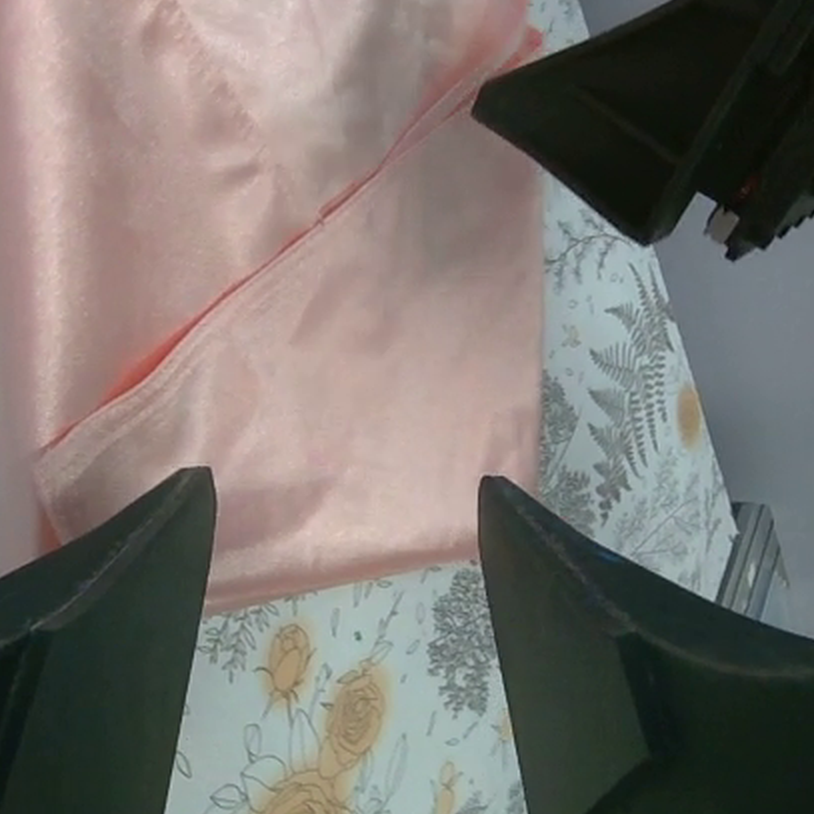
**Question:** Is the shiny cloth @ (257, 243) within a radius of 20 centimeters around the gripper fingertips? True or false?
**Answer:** True

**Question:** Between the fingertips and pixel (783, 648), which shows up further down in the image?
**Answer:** Pixel (783, 648)

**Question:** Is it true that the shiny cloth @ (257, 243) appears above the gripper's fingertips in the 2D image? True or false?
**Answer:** True

